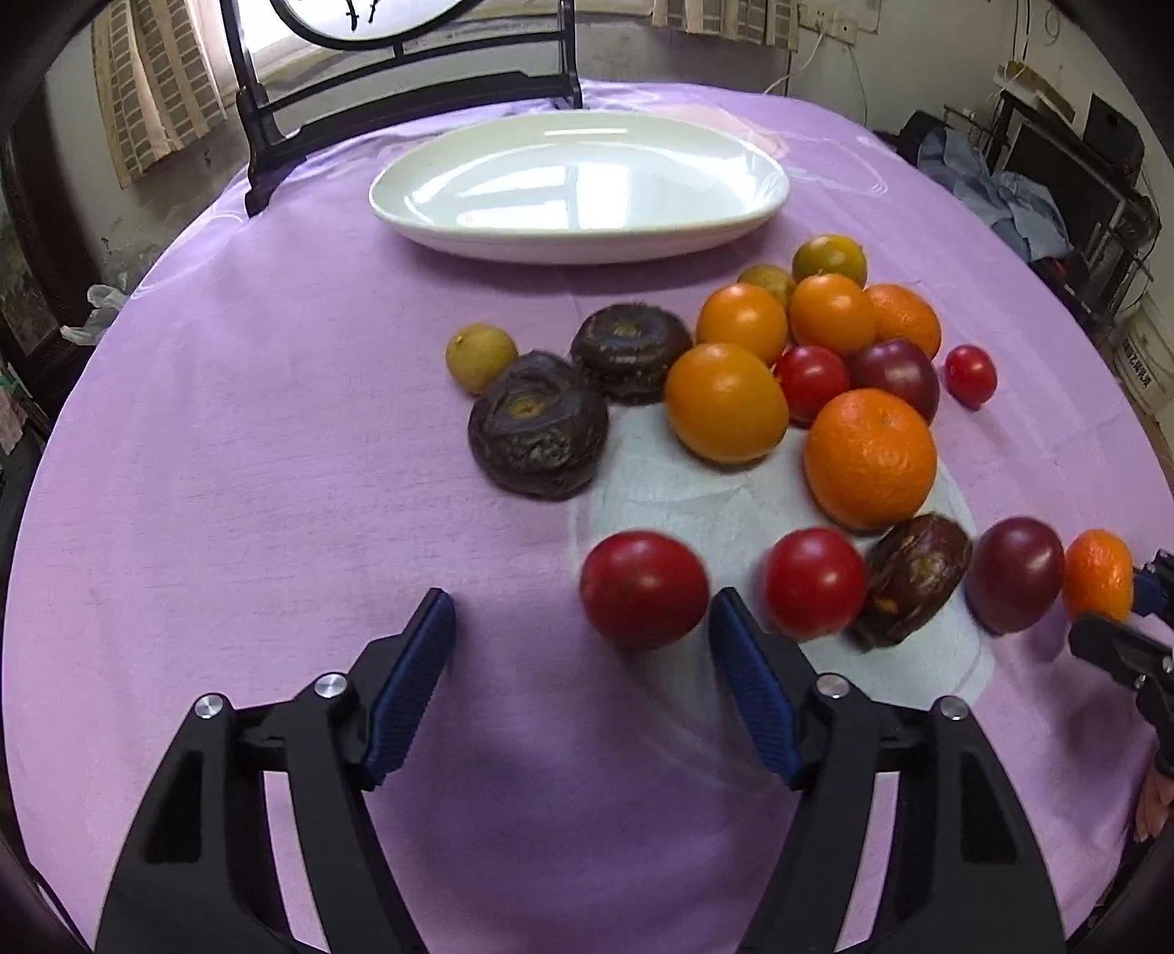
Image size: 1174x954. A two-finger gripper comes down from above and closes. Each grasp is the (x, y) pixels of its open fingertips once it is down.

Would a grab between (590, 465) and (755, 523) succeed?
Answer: No

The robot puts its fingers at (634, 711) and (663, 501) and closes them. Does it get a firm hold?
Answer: Yes

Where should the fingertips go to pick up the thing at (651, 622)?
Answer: [[544, 566], [727, 631]]

